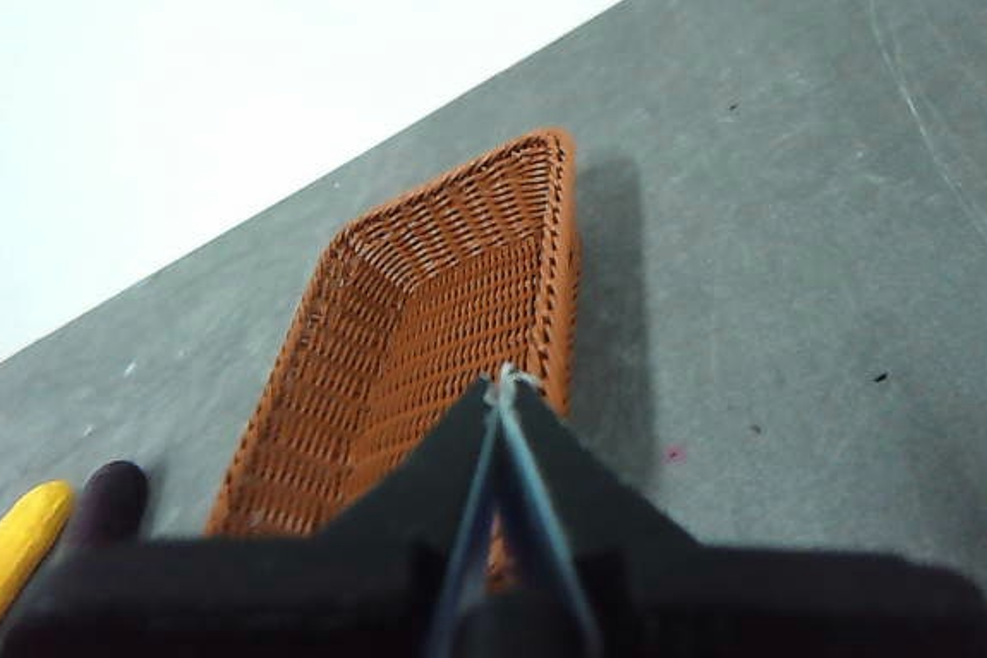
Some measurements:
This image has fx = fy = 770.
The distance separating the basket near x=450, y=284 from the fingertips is 36cm.
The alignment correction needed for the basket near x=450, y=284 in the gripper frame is 4cm to the left and 13cm down.
